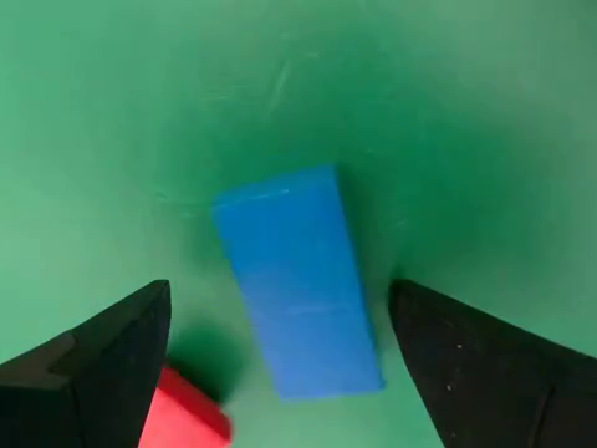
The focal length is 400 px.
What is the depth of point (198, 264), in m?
0.132
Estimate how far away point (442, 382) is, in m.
0.082
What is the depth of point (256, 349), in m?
0.141
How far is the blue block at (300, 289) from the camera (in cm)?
10.6
